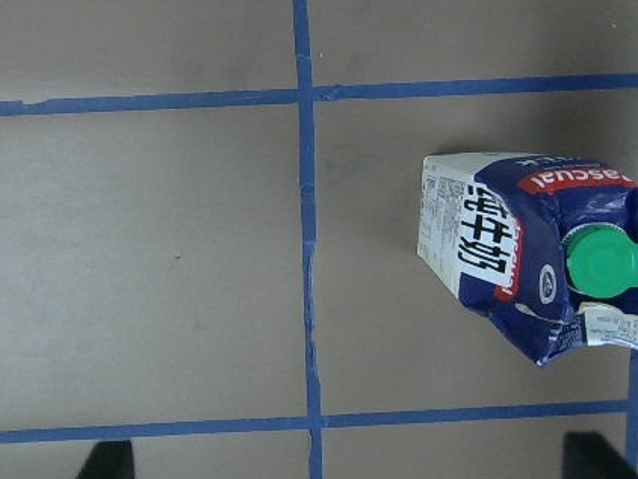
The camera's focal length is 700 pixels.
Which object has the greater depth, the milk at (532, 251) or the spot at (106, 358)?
the spot at (106, 358)
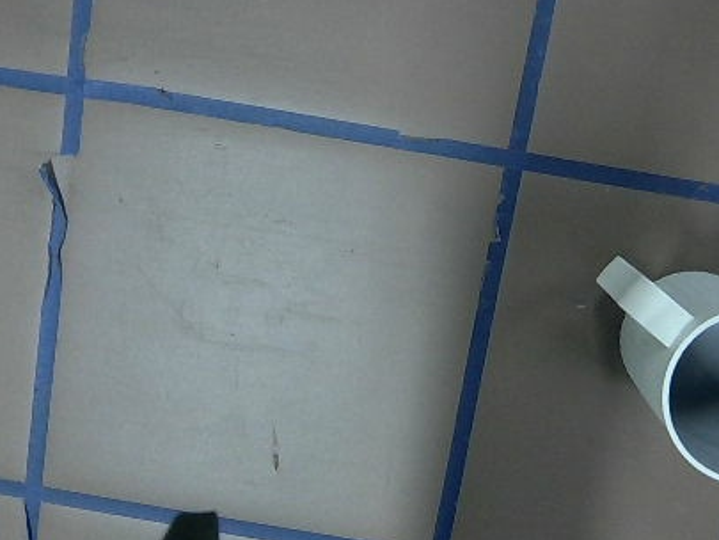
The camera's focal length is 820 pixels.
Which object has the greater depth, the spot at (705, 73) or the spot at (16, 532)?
the spot at (16, 532)
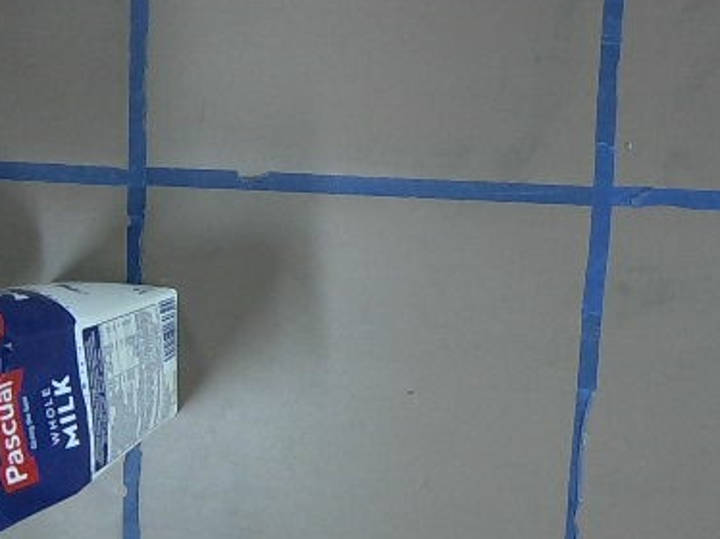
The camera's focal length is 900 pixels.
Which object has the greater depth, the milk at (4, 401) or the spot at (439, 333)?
the spot at (439, 333)
